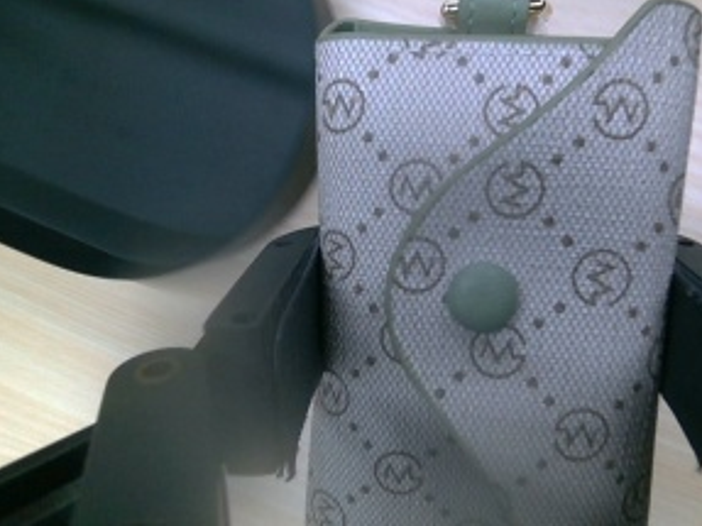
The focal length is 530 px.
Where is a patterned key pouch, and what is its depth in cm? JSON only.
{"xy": [505, 135], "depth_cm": 7.5}
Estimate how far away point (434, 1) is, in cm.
19.8
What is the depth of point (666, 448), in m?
0.20
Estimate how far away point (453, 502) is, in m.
0.09
